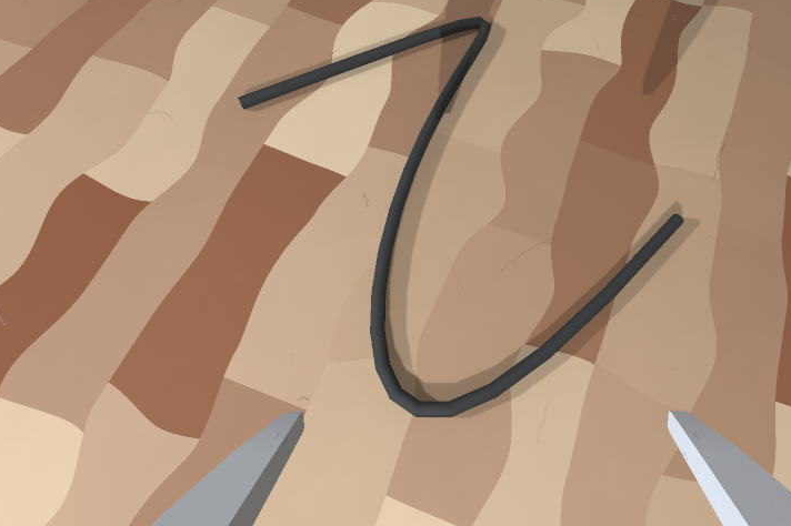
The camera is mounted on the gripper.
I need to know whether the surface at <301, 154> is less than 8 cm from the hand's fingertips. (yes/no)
no

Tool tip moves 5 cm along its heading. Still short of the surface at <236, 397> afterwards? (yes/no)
yes

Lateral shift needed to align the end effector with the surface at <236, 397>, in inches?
It's 3.8 in left.

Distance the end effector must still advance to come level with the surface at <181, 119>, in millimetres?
About 159 mm along the axis.

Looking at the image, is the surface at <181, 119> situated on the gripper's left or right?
Hmm, left.

